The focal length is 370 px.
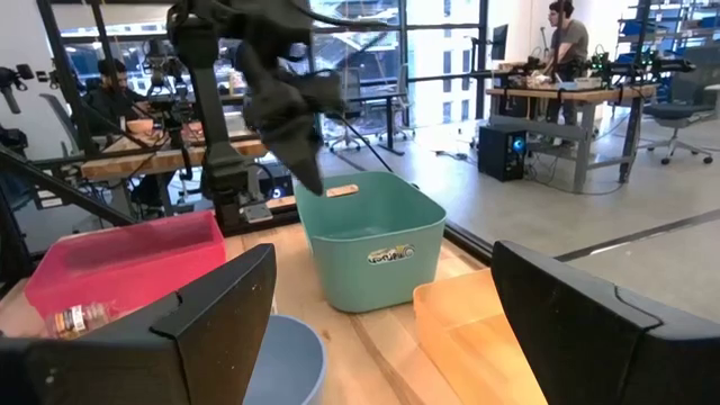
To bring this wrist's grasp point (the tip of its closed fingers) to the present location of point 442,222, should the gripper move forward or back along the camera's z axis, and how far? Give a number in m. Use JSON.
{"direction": "forward", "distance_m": 0.348}

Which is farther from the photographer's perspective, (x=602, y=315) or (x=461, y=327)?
(x=461, y=327)

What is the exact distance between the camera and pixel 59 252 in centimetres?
59.2

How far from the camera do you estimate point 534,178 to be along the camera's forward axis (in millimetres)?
3655

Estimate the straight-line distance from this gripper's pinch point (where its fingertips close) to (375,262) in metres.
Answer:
0.346

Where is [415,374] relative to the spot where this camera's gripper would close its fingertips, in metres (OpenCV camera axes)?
(0.051, 0.165, 0.279)

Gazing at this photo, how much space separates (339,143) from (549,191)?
300.2 centimetres

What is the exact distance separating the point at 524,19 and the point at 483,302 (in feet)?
14.932

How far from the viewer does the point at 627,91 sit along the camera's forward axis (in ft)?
10.257

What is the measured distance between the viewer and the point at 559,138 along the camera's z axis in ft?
11.365

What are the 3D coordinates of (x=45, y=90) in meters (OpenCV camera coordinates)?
(-1.919, -0.675, 2.230)

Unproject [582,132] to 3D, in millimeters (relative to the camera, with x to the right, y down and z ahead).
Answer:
(1974, -601, 3206)

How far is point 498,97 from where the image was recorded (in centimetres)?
385.5

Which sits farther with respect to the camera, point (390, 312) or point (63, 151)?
point (63, 151)

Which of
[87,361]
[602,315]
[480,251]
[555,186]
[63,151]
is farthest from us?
[555,186]

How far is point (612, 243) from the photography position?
2.378 meters

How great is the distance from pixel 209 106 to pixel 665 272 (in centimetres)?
248.3

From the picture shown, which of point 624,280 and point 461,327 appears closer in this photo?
point 461,327

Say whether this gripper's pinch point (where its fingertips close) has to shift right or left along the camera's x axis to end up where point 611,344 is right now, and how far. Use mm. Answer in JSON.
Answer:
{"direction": "right", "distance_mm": 35}

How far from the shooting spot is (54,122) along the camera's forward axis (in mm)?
2401

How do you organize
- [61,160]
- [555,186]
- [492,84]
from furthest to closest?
[492,84]
[555,186]
[61,160]

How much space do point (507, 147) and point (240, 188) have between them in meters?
3.339

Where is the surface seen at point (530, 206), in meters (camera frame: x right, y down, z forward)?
(1.436, 0.049, 3.047)

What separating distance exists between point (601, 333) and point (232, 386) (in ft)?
0.243

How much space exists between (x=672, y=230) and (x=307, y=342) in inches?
121.94

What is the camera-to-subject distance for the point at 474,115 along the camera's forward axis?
17.122ft

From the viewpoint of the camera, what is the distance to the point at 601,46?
353.5 centimetres
